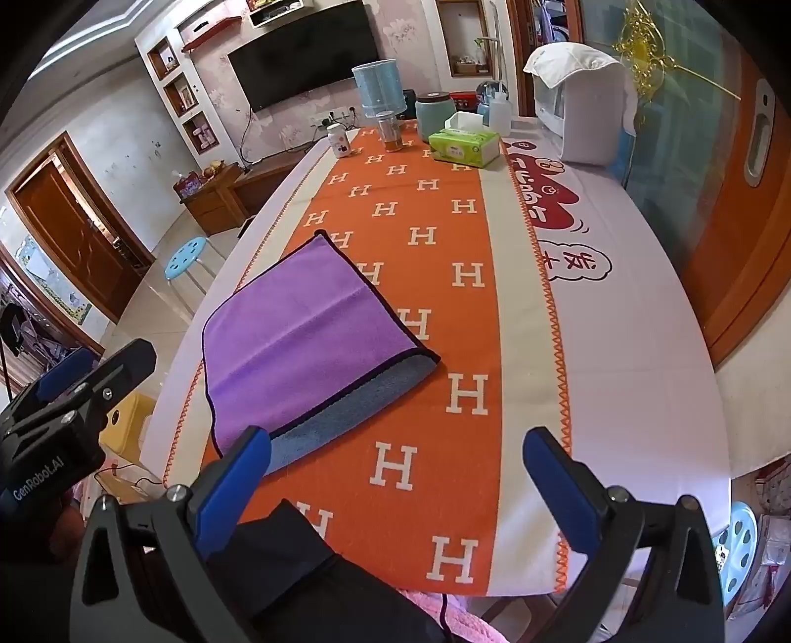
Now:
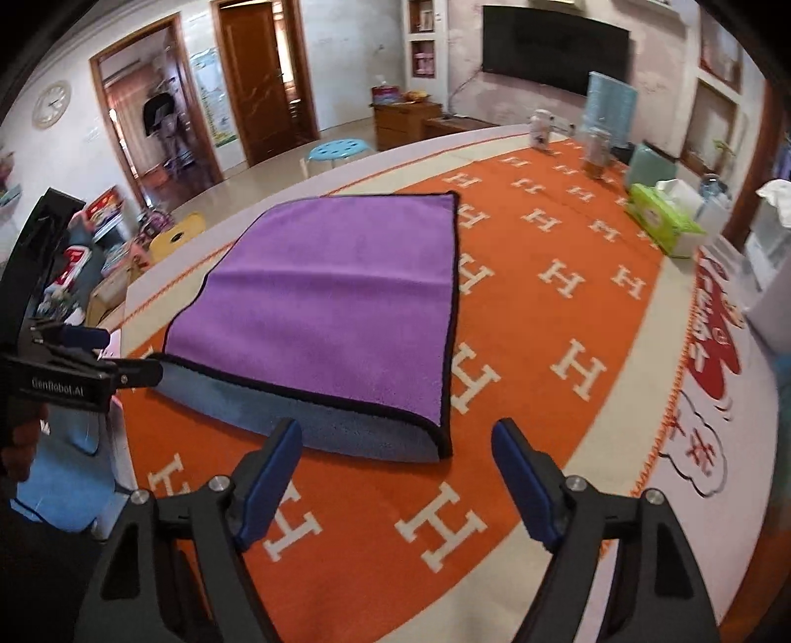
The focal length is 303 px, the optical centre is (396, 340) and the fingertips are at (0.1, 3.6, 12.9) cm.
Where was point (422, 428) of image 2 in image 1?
[417, 354]
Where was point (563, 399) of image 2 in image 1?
[472, 295]
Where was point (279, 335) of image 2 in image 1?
[295, 382]
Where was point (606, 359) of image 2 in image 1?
[479, 259]
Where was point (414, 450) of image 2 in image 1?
[422, 369]
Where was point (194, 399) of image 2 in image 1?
[282, 457]
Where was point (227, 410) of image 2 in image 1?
[308, 442]
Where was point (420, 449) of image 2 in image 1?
[424, 366]
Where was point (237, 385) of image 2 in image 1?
[300, 424]
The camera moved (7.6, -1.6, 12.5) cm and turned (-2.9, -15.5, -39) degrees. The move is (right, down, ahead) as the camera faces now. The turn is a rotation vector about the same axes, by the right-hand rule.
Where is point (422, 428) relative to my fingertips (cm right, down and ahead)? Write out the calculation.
Match in image 1: (417, 354)
Lens distortion: small
Corrected for the turn = (417, 354) rotated by (2.9, 15.5, 39) degrees = (487, 379)
Parallax in x = 487 - 422 = 65 px
Pixels from centre = 487 - 396 = 91 px
Depth = (focal length * move right - pixels from centre * move ahead) / parallax = (303 * 7.6 - 91 * 12.5) / 65 = (2302.8 - 1137.5) / 65 = 1165.3 / 65 = 17.9 cm
Right of the camera: about 1.6 cm
Down from the camera: about 5.3 cm
Offset = (right, down, depth) - fingertips = (1.6, 5.3, 17.9) - (0.1, 3.6, 12.9) = (1.5, 1.7, 5.0) cm
If I closed now, would that point be between the fingertips? no
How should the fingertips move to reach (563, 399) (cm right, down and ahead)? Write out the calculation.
Match in image 1: (472, 295)
Lens distortion: too large to triangulate
Estimated depth: about 21.5 cm
Right of the camera: about 13.5 cm
Down from the camera: about 4.8 cm
Offset = (right, down, depth) - fingertips = (13.5, 4.8, 21.5) - (0.1, 3.6, 12.9) = (13.4, 1.2, 8.6) cm
If I closed now, would that point be between the fingertips? no
